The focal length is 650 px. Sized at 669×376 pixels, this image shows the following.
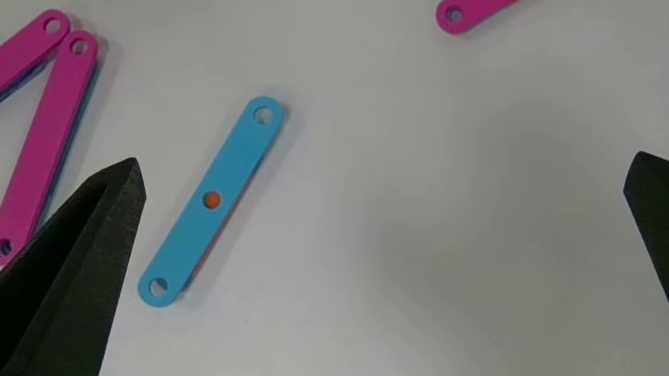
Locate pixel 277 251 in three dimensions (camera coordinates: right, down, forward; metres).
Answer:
(-0.029, 0.032, 0.329)

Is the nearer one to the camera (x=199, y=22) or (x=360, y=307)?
(x=360, y=307)

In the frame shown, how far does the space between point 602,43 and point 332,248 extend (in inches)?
7.06

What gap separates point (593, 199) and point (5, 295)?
0.962 feet

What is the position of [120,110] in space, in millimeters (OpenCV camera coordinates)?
(-115, -42, 349)

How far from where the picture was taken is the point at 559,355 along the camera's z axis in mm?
310

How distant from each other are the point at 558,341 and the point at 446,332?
54 mm

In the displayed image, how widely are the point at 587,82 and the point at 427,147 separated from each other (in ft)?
0.297

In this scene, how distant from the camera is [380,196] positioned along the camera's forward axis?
33.1 centimetres

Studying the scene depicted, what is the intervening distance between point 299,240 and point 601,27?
19.5 centimetres

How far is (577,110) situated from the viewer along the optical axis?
0.335 meters

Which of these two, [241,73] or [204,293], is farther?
[241,73]

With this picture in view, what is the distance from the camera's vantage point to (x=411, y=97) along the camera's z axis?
0.341 meters

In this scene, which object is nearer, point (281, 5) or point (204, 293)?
point (204, 293)

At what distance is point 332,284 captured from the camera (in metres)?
0.324

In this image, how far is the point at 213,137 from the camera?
13.51 inches

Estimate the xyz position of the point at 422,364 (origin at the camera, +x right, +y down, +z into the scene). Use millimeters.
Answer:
(43, 86, 313)

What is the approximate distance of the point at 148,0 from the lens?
36.1 cm

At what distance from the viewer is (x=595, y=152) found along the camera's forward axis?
0.330 m

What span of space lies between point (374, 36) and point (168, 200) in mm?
140

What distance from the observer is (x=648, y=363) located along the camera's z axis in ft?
1.007
